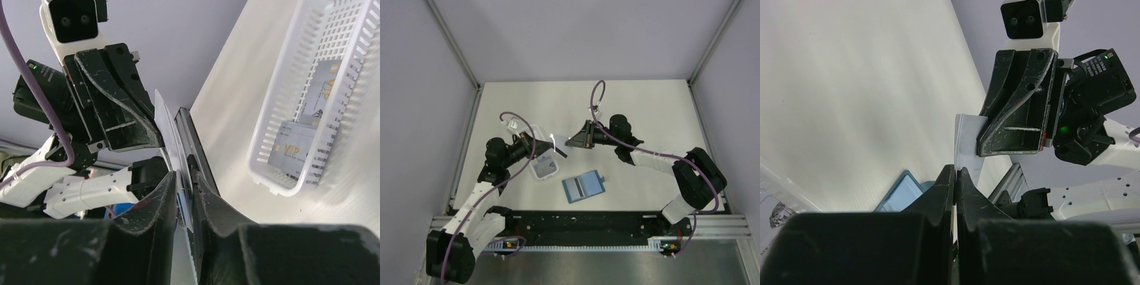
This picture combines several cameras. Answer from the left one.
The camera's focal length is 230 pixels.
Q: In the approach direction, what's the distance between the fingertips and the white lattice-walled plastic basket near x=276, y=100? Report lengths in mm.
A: 183 mm
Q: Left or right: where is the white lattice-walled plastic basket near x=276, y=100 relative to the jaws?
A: right
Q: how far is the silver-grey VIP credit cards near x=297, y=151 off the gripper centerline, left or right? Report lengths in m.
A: right by 0.147 m
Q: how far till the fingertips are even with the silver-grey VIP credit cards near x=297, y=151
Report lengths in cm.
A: 11.0 cm
